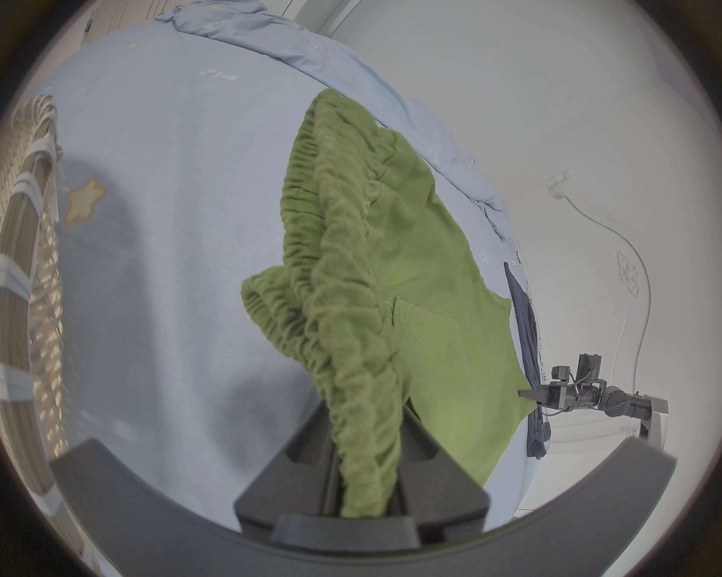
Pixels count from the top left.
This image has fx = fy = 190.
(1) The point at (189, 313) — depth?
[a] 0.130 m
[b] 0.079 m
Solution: b
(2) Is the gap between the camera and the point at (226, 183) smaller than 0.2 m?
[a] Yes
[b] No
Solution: a
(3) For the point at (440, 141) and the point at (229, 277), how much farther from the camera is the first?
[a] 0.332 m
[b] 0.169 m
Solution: a
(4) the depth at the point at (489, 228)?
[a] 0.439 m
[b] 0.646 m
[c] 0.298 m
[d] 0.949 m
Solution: b
